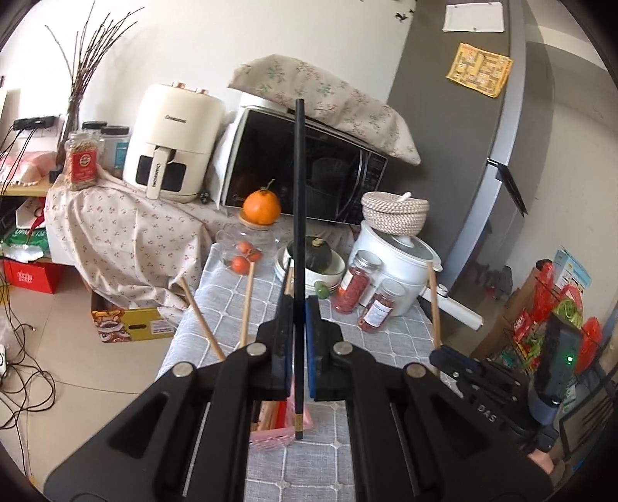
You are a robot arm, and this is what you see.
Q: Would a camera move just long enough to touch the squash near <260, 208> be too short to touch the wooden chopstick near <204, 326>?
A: no
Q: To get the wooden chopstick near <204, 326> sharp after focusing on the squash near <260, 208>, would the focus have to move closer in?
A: yes
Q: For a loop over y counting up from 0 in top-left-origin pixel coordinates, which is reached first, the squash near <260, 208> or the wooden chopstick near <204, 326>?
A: the squash
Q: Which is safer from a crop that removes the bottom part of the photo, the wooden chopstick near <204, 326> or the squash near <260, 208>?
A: the squash
